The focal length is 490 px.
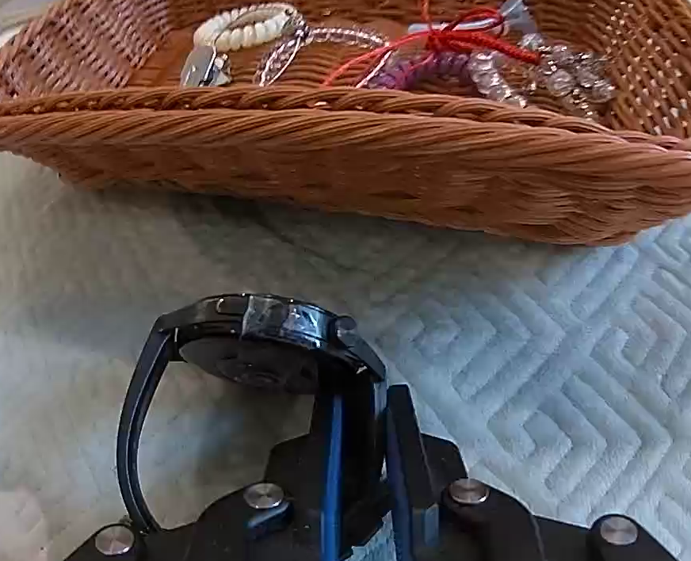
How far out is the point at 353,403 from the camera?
11.3 centimetres

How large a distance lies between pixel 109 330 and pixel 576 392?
0.149 metres

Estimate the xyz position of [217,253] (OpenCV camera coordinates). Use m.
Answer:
(-0.044, -0.009, 0.164)

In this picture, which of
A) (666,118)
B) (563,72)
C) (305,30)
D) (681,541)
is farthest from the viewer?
(305,30)

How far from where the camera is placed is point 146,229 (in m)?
0.175

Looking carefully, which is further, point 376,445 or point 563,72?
point 563,72

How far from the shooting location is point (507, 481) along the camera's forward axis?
4.48 inches

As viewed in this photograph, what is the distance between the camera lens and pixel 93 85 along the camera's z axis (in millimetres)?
206

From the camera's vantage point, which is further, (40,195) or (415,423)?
(40,195)

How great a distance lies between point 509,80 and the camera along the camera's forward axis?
0.152 meters

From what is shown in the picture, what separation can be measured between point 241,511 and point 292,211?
117 millimetres

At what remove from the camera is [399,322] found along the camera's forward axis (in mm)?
143

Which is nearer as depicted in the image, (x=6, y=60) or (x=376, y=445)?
(x=376, y=445)

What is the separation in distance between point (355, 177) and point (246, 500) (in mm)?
90

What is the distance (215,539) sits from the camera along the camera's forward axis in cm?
6.5

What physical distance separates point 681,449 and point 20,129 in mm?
216

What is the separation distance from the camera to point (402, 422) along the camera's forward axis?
10.1 cm

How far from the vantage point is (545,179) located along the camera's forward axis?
0.342 ft

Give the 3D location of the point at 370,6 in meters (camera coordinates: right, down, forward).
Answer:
(0.013, -0.144, 0.228)

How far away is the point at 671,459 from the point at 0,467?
0.209 m

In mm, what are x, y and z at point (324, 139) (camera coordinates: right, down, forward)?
(-5, -30, 102)

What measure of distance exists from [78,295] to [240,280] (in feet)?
0.214

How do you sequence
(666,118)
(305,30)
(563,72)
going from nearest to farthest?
(666,118) → (563,72) → (305,30)
